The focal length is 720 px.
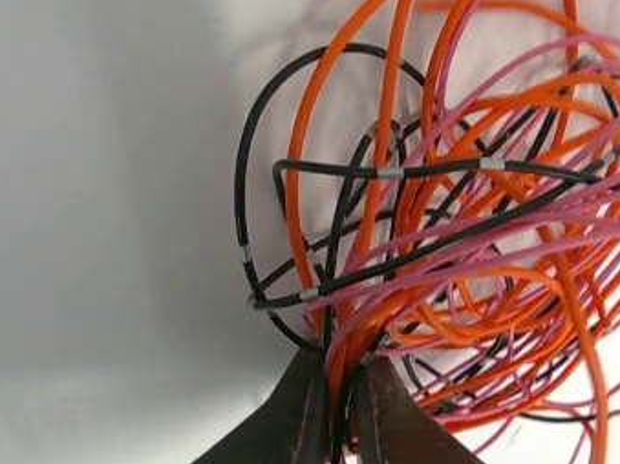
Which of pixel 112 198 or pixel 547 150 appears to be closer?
pixel 112 198

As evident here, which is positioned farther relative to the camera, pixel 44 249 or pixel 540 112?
pixel 540 112

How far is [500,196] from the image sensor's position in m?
0.136

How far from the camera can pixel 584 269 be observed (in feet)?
0.492

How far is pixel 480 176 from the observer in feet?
0.449

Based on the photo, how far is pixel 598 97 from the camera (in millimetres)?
149

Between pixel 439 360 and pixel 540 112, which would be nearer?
pixel 540 112

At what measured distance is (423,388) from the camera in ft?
0.531

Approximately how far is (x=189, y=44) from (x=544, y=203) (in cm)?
7.0

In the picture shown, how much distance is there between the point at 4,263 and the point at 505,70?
0.307 ft

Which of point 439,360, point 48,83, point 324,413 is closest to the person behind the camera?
point 48,83

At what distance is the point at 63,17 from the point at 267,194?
0.046 meters

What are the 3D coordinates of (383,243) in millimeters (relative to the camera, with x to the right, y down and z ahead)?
(12, 2, 129)

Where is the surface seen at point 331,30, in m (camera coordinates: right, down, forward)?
(0.003, -0.031, 0.112)

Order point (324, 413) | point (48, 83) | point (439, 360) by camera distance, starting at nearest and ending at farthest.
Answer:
point (48, 83)
point (324, 413)
point (439, 360)

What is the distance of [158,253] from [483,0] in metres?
0.070

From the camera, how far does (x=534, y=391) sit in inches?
6.85

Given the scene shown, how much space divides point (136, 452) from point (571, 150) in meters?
0.103

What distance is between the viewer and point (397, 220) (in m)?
0.129

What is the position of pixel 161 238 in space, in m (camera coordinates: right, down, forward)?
(-0.024, 0.001, 0.114)

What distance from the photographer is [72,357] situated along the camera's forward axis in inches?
4.60

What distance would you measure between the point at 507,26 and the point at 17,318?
0.098m

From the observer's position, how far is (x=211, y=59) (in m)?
0.103
